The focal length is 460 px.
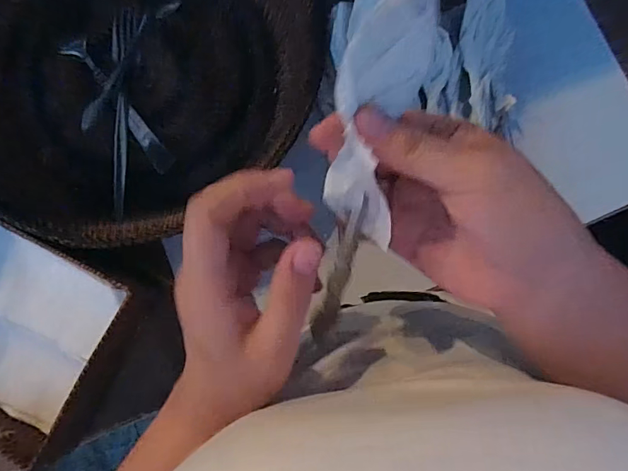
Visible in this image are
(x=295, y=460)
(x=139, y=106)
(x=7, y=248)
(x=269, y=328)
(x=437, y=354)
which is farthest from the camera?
(x=139, y=106)

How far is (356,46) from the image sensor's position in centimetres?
17.9

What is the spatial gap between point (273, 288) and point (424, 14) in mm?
126

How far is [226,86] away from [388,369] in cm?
28.2

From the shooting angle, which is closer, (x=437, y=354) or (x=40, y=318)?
(x=437, y=354)

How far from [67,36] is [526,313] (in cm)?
43.6

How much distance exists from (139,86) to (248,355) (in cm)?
30.3

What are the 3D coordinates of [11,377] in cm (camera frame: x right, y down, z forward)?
(-25.2, 11.9, 37.5)

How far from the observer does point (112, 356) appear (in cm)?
36.4

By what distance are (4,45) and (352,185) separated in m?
0.381

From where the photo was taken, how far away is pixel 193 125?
399 mm

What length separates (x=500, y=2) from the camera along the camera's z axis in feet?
1.274

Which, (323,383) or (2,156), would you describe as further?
(2,156)

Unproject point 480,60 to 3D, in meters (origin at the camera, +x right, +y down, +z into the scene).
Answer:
(0.142, -0.150, 0.397)

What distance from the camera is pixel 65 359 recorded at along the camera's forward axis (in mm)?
364

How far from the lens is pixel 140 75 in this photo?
41.0 centimetres

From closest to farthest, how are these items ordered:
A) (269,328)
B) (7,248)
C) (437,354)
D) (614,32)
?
1. (269,328)
2. (437,354)
3. (7,248)
4. (614,32)

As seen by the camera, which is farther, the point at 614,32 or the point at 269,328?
the point at 614,32

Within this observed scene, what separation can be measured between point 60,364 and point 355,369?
0.846ft

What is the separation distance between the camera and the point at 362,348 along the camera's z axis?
0.844 feet

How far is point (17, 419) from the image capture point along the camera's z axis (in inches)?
14.73

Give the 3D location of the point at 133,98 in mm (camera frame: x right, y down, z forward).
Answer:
(-159, -121, 406)

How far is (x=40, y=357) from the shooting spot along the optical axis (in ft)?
1.212
